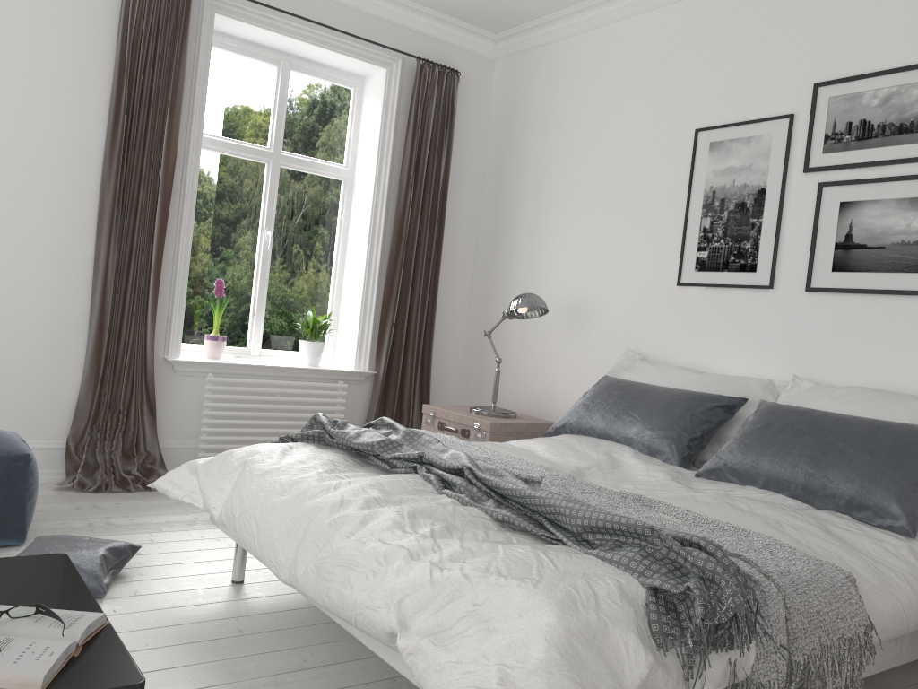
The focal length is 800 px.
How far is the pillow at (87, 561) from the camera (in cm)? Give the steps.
Edge pixels: (18, 555), (140, 546)
True size ≈ 42.6 cm
Size in the image = √((140 - 18)² + (555 - 546)²) = 122 px
Depth = focal length × true size / size in the image = 800 × 42.6 / 122 = 279.3 cm
